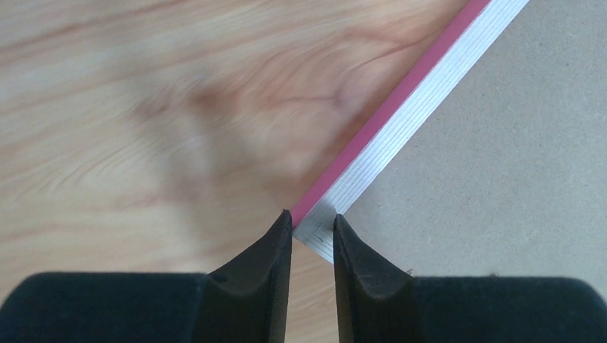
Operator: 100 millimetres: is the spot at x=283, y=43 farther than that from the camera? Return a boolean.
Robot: True
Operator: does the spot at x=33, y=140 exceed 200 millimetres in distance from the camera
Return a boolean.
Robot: False
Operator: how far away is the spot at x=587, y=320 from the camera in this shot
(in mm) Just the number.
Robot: 30
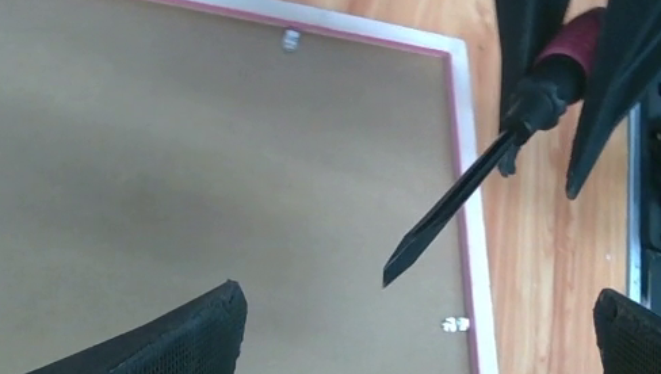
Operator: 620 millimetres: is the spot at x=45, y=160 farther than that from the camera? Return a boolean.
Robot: False
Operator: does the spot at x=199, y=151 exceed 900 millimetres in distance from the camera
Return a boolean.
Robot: False
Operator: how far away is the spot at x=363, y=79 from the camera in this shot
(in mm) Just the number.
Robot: 409
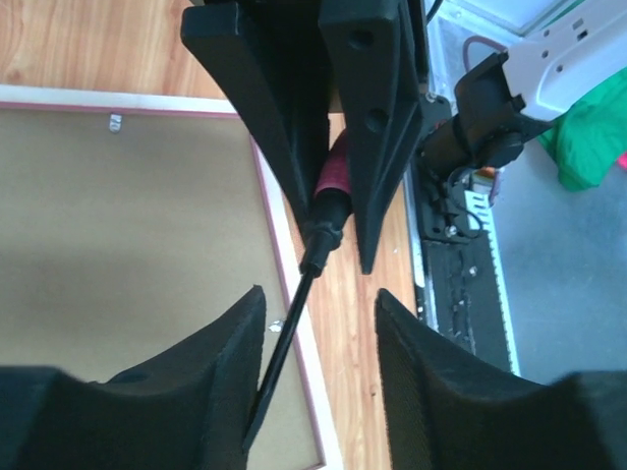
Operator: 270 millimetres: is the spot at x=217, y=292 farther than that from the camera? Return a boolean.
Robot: True
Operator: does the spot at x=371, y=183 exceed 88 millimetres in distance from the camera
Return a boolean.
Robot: True
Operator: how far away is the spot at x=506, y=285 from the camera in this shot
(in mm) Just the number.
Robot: 509
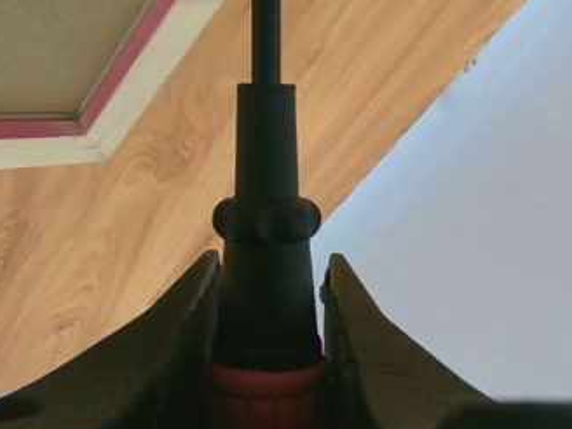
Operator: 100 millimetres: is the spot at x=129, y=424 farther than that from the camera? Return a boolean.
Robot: False
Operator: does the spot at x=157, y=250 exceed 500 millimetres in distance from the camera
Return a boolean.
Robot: False
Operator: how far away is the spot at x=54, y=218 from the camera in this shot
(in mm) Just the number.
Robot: 290
